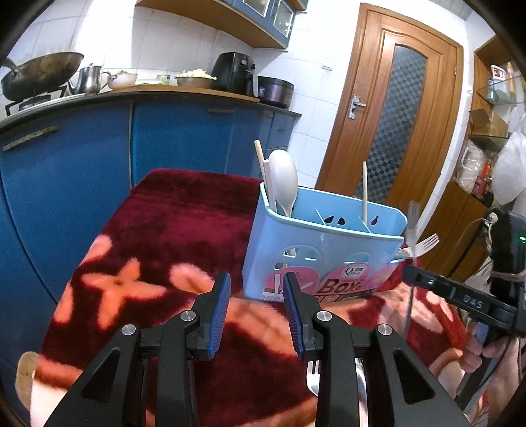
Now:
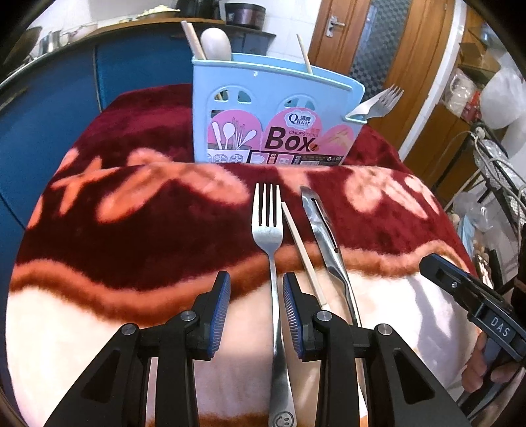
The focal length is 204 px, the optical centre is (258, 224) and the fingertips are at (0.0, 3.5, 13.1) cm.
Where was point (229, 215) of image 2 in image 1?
[288, 368]
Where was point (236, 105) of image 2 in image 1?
[302, 261]
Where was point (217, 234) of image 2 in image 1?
[277, 387]
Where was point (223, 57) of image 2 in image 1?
[288, 194]
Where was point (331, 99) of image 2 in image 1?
[383, 251]
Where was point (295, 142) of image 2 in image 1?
[344, 287]
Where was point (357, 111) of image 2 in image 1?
[400, 254]
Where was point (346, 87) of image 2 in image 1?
[397, 239]
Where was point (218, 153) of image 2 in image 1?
[273, 295]
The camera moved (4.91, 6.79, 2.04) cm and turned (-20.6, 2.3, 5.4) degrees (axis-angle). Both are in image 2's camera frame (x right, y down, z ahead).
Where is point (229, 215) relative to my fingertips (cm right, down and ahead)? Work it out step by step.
Same point in image 1: (288, 368)
Lens distortion: too large to triangulate
Estimated depth ~ 15.3 cm
Right of the camera = (x - centre x) * depth / focal length = (229 - 258) * 15.3 / 204 = -2.2 cm
Down from the camera = (y - centre y) * depth / focal length = (215 - 224) * 15.3 / 204 = -0.7 cm
From the fingertips = (right, down, depth) - fingertips = (-2.2, -0.7, 15.3) - (0.0, 3.5, 13.1) = (-2.2, -4.2, 2.2) cm
Is that point where the fingertips would close? no
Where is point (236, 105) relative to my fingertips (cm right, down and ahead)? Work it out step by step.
Same point in image 1: (302, 261)
Lens distortion: too large to triangulate
Estimated depth ~ 15.0 cm
Right of the camera ~ -1.9 cm
Down from the camera ~ -10.1 cm
From the fingertips = (right, down, depth) - fingertips = (-1.9, -10.1, 15.0) - (0.0, 3.5, 13.1) = (-1.9, -13.6, 1.9) cm
Is that point where the fingertips would close? no
